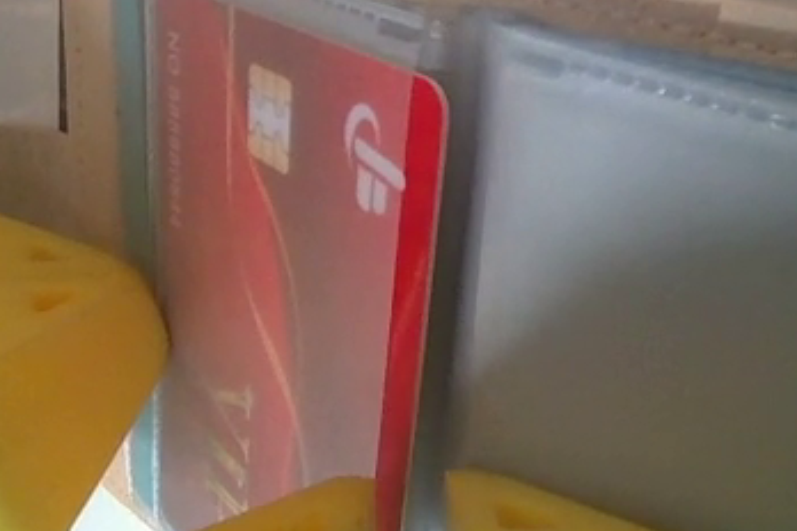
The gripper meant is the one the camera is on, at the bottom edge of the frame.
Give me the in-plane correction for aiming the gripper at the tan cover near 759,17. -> Depth aside, aligning with the tan cover near 759,17 needs a move of 3 centimetres to the right and 5 centimetres up.
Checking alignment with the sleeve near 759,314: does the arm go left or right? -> In the photo, the sleeve near 759,314 is found to the right of the gripper.
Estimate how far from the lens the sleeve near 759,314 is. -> The sleeve near 759,314 lies at roughly 7 centimetres from the camera.
